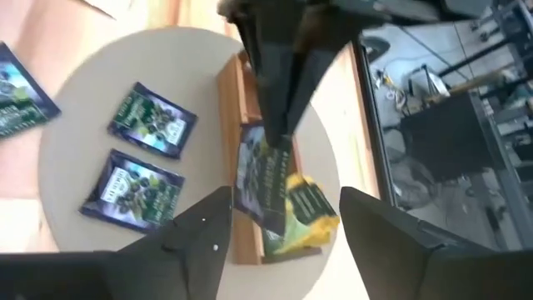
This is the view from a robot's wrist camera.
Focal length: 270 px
Would it be false to say the dark blackcurrant packet at pixel (x=28, y=108) is to the right of the dark tea packet at pixel (x=132, y=199) from the camera's view? Answer: yes
If the dark tea packet at pixel (x=132, y=199) is tapped gently on its left side as the camera sees it, so it shifts a bit, are the dark blackcurrant packet at pixel (x=28, y=108) and the dark tea packet at pixel (x=132, y=199) further apart or closer together afterwards? Answer: further apart
